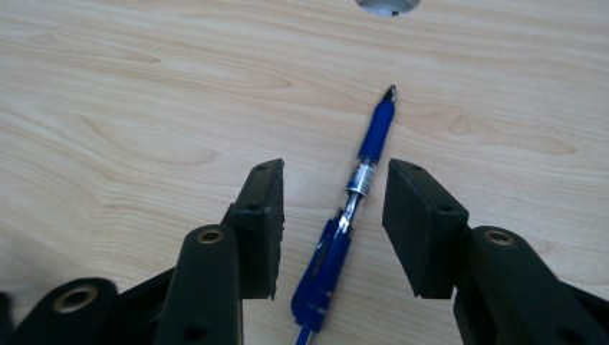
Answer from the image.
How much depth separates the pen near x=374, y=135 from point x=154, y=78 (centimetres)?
4.4

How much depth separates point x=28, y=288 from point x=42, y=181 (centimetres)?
2.7

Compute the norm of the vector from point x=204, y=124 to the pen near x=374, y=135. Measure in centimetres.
10.2

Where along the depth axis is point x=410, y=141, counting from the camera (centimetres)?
17.6

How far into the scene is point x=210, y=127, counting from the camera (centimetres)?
19.0

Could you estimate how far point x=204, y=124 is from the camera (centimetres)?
19.1

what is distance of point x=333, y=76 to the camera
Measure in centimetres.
20.1

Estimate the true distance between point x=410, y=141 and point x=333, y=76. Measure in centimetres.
6.5

